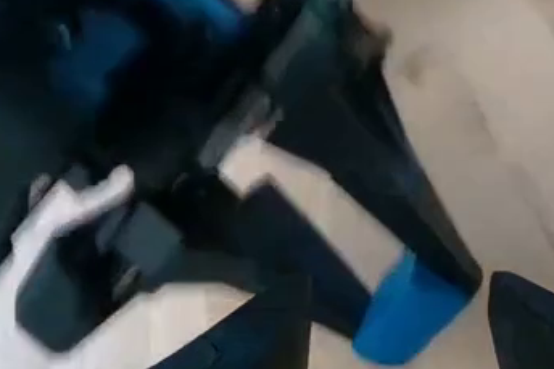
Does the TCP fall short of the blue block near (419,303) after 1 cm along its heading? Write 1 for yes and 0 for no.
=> 1
